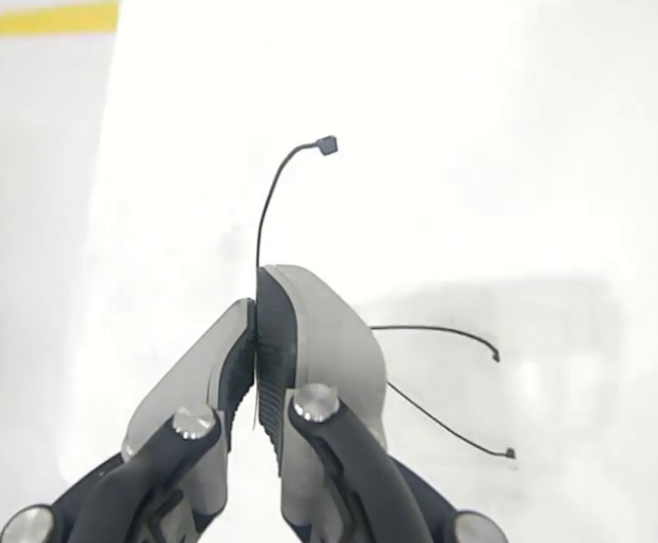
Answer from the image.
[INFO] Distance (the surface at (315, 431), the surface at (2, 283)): 225.6 centimeters
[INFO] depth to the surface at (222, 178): 32.4 centimeters
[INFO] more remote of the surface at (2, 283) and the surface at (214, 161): the surface at (2, 283)
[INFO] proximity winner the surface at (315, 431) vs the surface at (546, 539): the surface at (315, 431)
